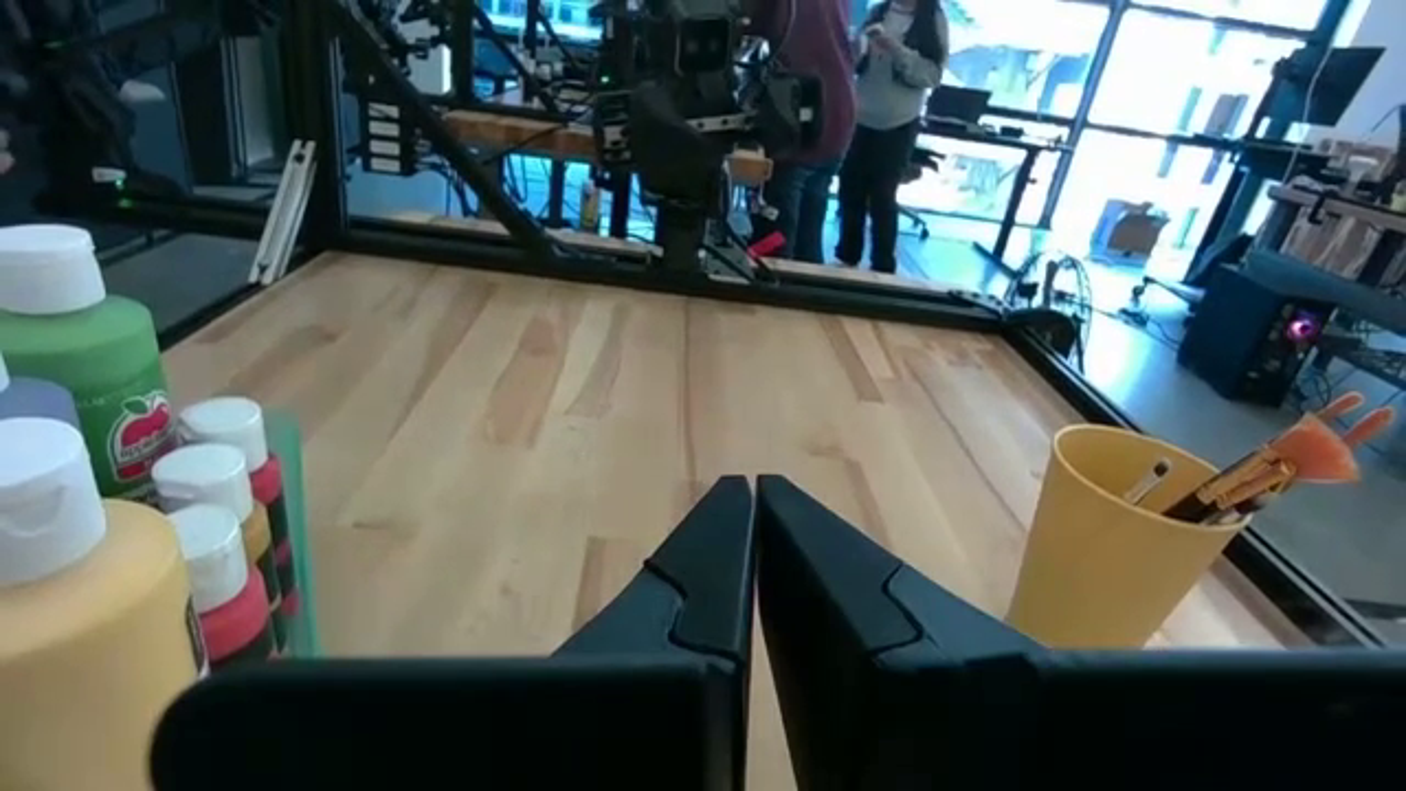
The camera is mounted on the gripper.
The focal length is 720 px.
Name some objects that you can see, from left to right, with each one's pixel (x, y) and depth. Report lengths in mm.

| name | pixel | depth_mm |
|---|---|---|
| green paint bottle | [60, 324] | 226 |
| peach paint bottle | [99, 636] | 136 |
| small red paint bottle | [229, 603] | 212 |
| small red paint bottle | [236, 420] | 264 |
| yellow cup | [1097, 570] | 308 |
| black computer tower | [1248, 339] | 3002 |
| paint brush | [1317, 453] | 241 |
| computer monitor | [1323, 97] | 3436 |
| paint brush | [1376, 422] | 246 |

